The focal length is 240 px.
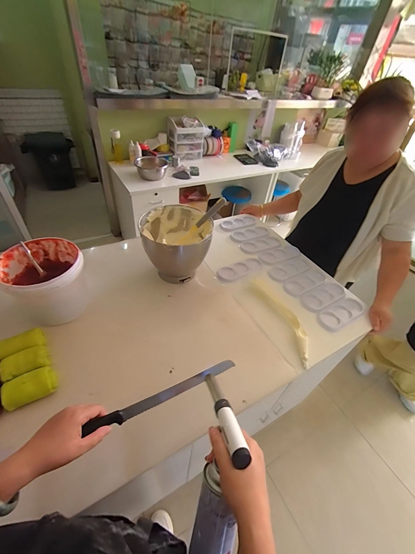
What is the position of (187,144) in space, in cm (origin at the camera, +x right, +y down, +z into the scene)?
(-19.3, -130.2, 239.3)

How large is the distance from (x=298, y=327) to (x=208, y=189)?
1.89 m

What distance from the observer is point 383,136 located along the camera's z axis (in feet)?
2.78

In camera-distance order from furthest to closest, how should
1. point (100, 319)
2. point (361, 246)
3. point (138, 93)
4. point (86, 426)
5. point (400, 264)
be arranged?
point (138, 93) > point (361, 246) > point (400, 264) > point (100, 319) > point (86, 426)

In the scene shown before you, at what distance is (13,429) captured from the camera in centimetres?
54.7

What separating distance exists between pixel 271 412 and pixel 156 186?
176.4cm

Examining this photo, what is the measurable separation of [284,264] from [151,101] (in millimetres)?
2123

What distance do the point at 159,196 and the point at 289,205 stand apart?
3.614 feet

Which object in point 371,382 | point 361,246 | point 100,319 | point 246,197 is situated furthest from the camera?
point 246,197

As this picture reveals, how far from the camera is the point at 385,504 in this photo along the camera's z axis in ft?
4.12

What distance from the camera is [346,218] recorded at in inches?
40.95

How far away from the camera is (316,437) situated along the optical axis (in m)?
1.45

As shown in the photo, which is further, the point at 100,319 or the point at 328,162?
the point at 328,162

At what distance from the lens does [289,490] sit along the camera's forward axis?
135.5 centimetres

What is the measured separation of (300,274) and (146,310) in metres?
0.64

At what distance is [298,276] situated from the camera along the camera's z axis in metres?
1.00

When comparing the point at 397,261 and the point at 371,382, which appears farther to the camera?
the point at 371,382

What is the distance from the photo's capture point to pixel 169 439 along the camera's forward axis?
1.880 feet

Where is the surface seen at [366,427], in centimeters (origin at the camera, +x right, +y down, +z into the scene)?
(107.1, 101.5, 164.9)

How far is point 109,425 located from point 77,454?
0.206 ft

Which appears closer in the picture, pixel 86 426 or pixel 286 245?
pixel 86 426

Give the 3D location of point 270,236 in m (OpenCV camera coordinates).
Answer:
(0.318, -0.206, 1.228)

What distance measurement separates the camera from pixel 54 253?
2.535 feet
